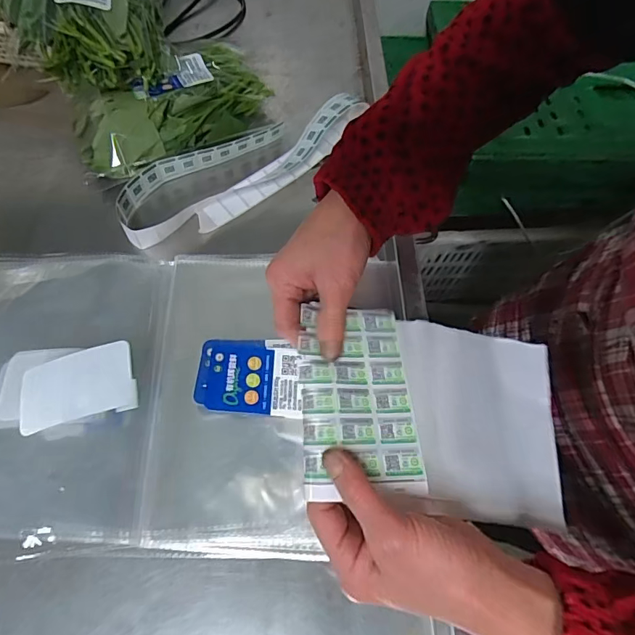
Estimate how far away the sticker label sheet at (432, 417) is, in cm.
32.6
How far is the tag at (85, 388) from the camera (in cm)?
38.3
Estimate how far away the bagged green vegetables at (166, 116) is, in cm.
56.2
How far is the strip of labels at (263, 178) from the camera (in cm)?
52.1
